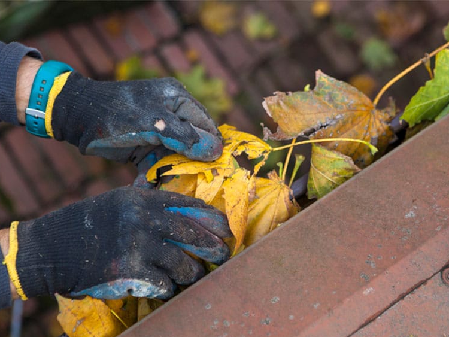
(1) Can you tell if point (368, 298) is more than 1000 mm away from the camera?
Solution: No.
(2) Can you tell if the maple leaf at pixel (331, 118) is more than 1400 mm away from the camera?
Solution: No.
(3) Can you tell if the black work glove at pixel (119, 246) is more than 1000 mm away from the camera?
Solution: No.
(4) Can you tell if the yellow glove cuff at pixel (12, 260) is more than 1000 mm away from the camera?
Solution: No.
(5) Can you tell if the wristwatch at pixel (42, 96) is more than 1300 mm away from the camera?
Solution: No.
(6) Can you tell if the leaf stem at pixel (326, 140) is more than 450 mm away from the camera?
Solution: Yes.
